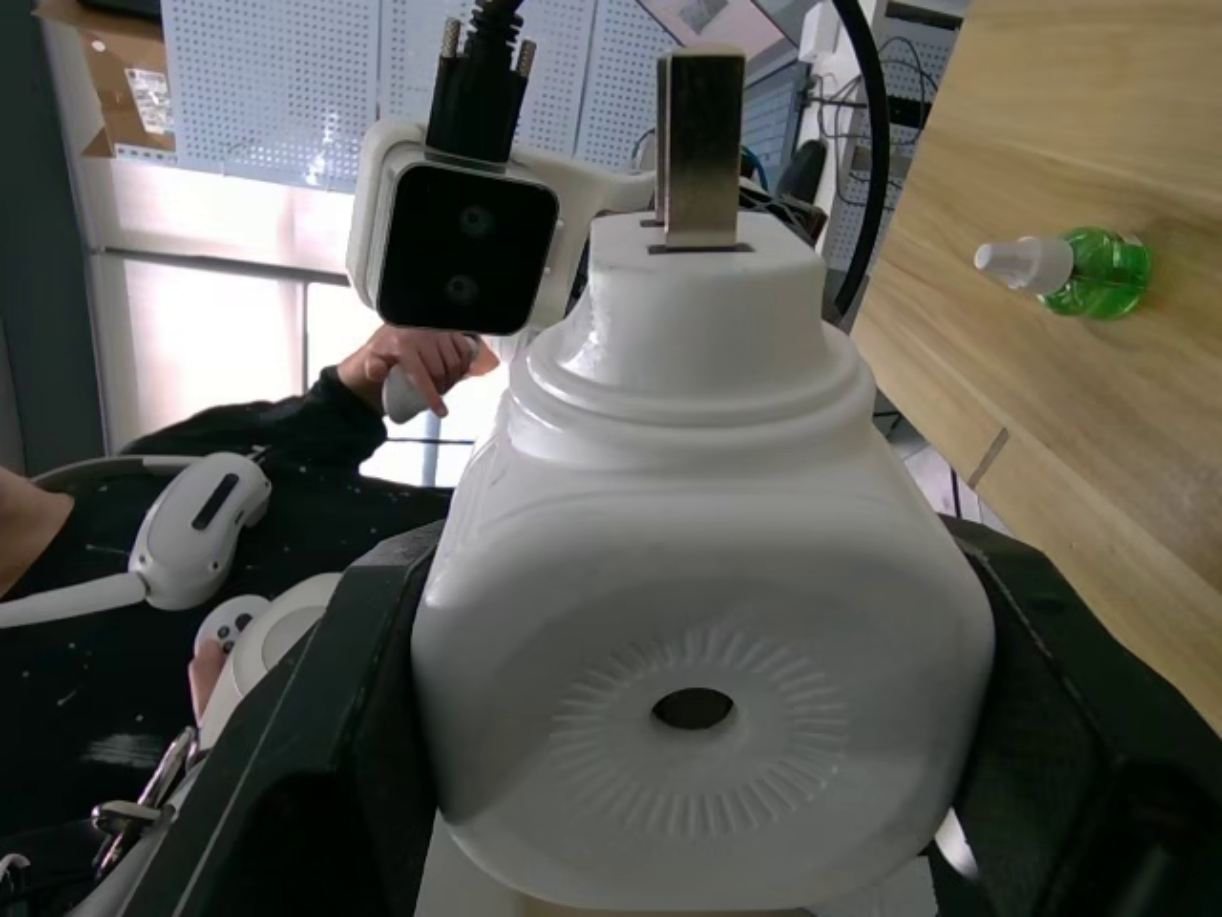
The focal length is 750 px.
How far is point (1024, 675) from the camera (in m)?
0.068
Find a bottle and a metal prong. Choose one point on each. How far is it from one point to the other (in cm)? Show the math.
Bottle: pixel (1089, 272), depth ≈ 38.2 cm
Metal prong: pixel (701, 128), depth ≈ 7.1 cm
Gap in the image plane ≈ 24.8 cm
Depth gap = 38.2 − 7.1 = 31.1 cm
Distance = √(gap in the image plane² + depth gap²) = √(24.8² + 31.1²) = 39.8 cm
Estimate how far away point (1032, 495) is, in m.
0.459
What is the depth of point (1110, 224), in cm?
42.0
